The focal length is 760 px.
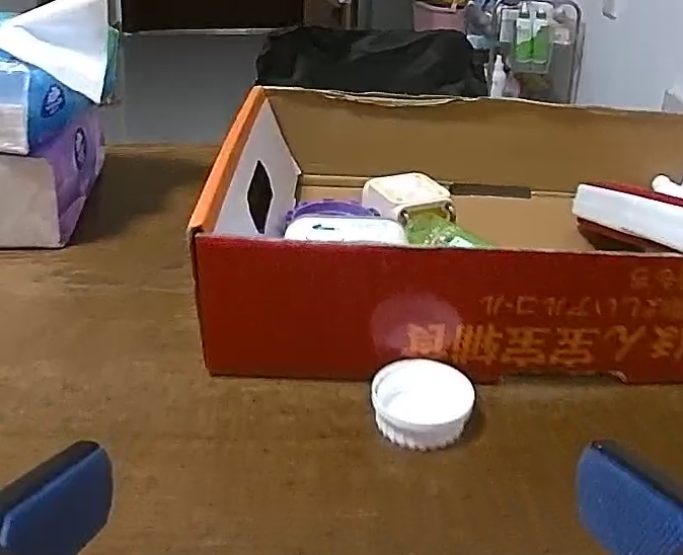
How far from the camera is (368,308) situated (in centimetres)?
30.8

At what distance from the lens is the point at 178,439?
0.967 ft

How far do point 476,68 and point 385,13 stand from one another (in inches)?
58.16

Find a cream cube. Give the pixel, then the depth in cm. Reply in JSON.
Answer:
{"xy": [407, 194], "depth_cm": 43.1}

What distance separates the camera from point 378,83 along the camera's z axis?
1524 mm

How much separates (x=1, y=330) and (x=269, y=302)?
150mm

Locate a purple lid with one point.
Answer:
[329, 211]

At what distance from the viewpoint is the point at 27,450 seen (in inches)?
11.10

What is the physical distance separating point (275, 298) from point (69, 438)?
10.3cm

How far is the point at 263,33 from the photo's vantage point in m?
4.463

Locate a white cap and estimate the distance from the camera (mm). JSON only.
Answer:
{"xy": [423, 402], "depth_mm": 298}

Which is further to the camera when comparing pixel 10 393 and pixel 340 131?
pixel 340 131

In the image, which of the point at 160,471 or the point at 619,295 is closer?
the point at 160,471

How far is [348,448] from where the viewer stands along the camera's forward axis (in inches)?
11.58

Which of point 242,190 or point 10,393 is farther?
point 242,190

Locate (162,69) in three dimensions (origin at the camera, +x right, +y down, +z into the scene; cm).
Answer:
(-90.8, -105.2, 367.8)

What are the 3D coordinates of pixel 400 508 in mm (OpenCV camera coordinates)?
(21, 84, 267)

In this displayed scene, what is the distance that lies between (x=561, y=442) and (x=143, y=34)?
4569mm

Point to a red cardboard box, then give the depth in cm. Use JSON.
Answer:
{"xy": [534, 311], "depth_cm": 30.8}

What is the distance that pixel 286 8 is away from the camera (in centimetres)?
449.5

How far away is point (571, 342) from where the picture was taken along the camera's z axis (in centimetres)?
31.7
